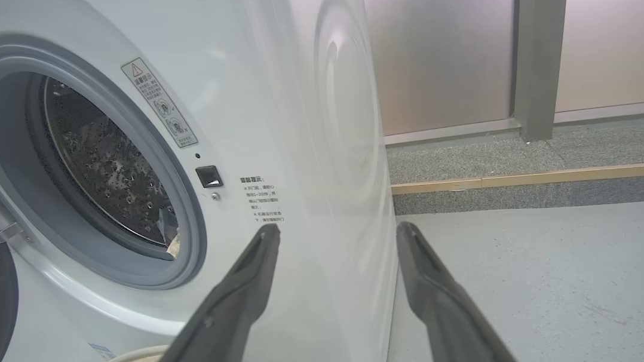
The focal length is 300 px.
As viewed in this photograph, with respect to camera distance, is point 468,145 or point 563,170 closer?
point 563,170

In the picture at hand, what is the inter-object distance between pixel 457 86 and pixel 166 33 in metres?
1.038

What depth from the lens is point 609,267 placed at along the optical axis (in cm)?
59.6

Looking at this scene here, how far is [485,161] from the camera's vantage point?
0.927 metres

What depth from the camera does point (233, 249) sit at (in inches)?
13.38

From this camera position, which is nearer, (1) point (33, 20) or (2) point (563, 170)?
(1) point (33, 20)

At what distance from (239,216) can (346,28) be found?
0.288 metres

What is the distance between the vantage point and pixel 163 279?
42.2 centimetres

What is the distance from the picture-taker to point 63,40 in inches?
10.55

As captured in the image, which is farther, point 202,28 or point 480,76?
point 480,76

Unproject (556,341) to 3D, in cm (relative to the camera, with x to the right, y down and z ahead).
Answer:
(43.5, 30.0, 49.9)

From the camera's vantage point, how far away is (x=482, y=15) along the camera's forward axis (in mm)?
913

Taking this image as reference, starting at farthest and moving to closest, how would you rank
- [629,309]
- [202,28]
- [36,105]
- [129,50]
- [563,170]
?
[563,170] > [629,309] > [36,105] > [129,50] > [202,28]

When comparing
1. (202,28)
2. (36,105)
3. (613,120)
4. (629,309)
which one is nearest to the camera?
(202,28)

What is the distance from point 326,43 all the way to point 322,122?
0.095 m

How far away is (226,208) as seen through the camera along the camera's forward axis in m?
0.310

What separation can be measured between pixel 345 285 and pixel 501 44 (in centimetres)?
100.6

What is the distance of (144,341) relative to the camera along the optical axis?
0.493 m

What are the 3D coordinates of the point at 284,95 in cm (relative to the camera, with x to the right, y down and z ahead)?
(-2.9, -6.8, 23.7)

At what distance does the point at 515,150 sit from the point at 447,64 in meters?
0.373

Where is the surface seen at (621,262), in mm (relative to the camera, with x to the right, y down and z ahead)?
(677, 184, 597)

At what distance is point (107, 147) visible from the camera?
495 millimetres

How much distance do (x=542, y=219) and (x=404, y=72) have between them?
65.5 cm
